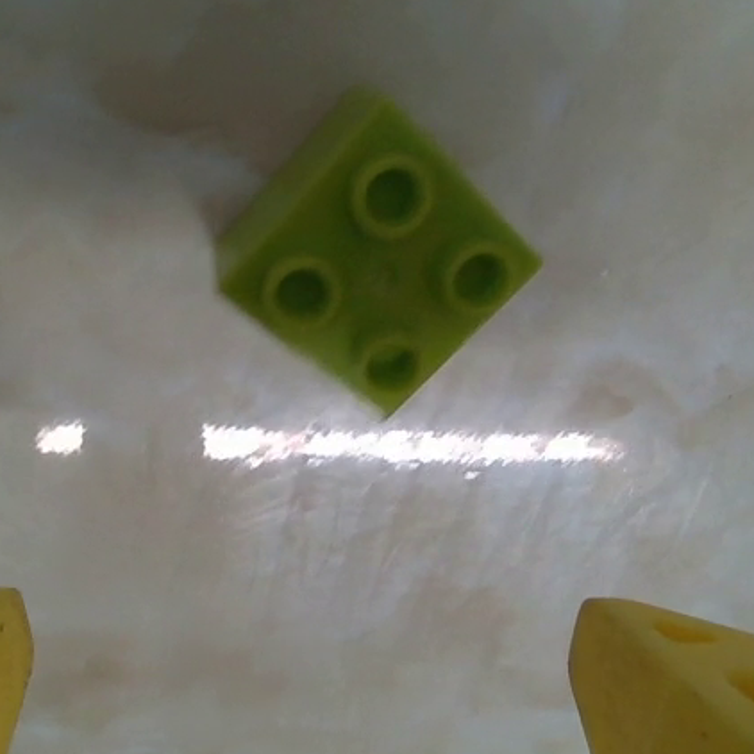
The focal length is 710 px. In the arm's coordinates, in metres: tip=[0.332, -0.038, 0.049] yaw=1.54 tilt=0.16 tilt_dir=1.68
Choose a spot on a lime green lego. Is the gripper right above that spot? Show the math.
Lime green lego: at (370, 254)
Where the gripper would land: (270, 478)
Error right in the image ≈ 0.011 m
Error up in the image ≈ 0.046 m
Image right, in the arm's axes = (cos(yaw), sin(yaw)) = (cos(1.54), sin(1.54)) = (0.031, 1.000)
Image up, in the arm's axes = (-sin(yaw), cos(yaw)) = (-1.000, 0.031)
Move = error right × image right + error up × image up = 0.011 × (0.031, 1.000) + 0.046 × (-1.000, 0.031) = (-0.046, 0.012) m
Goal = tip + move = (0.332, -0.038) + (-0.046, 0.012) = (0.286, -0.026) m
Length of the move = √((-0.046)² + 0.012²) = 0.048 m
Lined up (within 0.02 m)? 0.048 ≥ 0.02, so no
